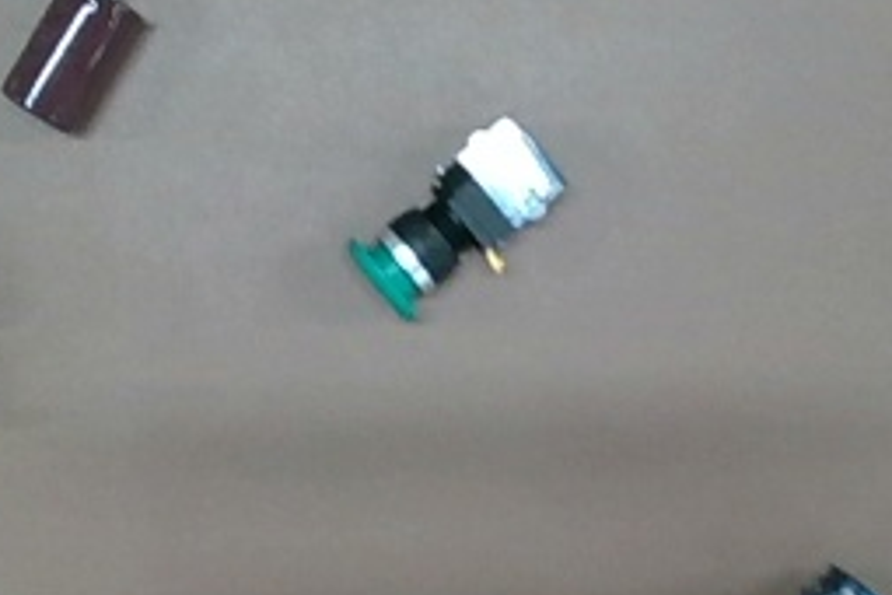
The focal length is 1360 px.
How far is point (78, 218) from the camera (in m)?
0.519
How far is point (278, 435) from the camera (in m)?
0.534
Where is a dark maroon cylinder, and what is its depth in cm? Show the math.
Location: (89, 29)
Edge pixels: (36, 25), (114, 72)
Span in the image = √((114 - 36)² + (72 - 25)²) = 91 px
Real span ≈ 3.1 cm
Distance from the camera = focal length × real span / span in the image = 1360 × 3.1 / 91 = 46.3 cm
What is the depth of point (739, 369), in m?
0.526
